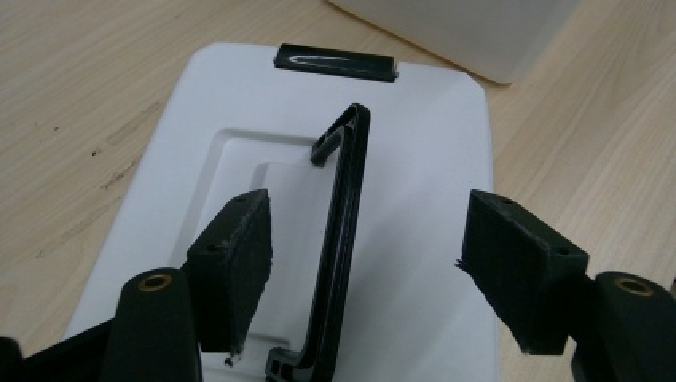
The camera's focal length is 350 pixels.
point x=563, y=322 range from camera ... 2.8 inches
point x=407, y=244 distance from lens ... 6.3 inches
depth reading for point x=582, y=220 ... 7.4 inches
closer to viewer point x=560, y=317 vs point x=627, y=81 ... point x=560, y=317
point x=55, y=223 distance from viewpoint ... 7.4 inches
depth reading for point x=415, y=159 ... 6.9 inches
